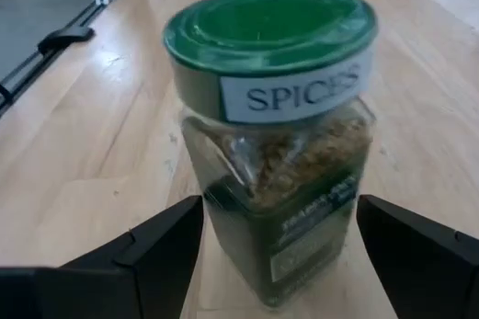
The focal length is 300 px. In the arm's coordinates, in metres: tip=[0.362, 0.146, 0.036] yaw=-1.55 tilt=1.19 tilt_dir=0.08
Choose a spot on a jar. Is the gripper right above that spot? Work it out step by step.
Jar: at (271, 153)
Where the gripper would land: (286, 258)
Gap right in the image ≈ 0.001 m
Gap up in the image ≈ -0.018 m, ignoring height (the point only appears above the landing spot because of the viewpoint)
Image right, in the arm's axes = (cos(yaw), sin(yaw)) = (cos(-1.55), sin(-1.55)) = (0.021, -1.000)
Image up, in the arm's axes = (-sin(yaw), cos(yaw)) = (1.000, 0.021)
Move = gap right * image right + gap up * image up = 0.001 * (0.021, -1.000) + (-0.018) * (1.000, 0.021) = (-0.018, -0.001) m
New position = tip + move = (0.362, 0.146) + (-0.018, -0.001) = (0.344, 0.145) m
Distance to move = sqrt((-0.018)^2 + (-0.001)^2) = 0.018 m
Lined up (within 0.02 m)? 0.018 < 0.02, so yes
